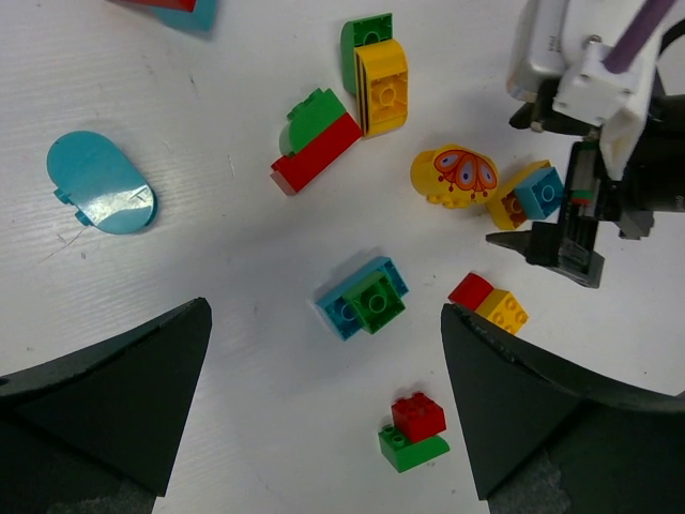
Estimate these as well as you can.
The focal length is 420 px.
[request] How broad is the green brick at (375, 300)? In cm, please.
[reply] About 3.2 cm
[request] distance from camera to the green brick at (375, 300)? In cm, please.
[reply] About 30.0 cm
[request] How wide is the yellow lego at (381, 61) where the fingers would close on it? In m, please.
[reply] About 0.036 m
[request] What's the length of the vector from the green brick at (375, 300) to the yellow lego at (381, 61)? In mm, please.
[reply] About 162 mm
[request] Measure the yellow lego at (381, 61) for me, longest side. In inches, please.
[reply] About 2.3 in
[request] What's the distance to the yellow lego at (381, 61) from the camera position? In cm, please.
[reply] About 27.7 cm
